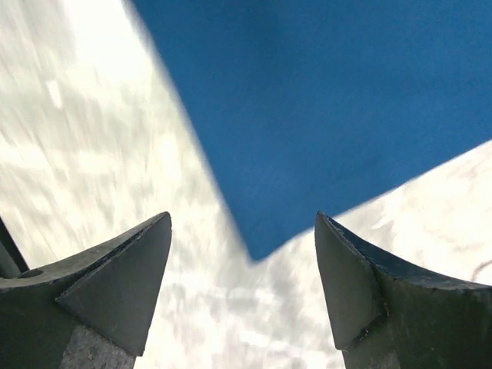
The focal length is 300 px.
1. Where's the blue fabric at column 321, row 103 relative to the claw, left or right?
right
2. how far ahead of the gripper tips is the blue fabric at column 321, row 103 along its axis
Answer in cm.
9.7 cm
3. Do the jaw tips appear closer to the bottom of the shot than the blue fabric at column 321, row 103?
yes
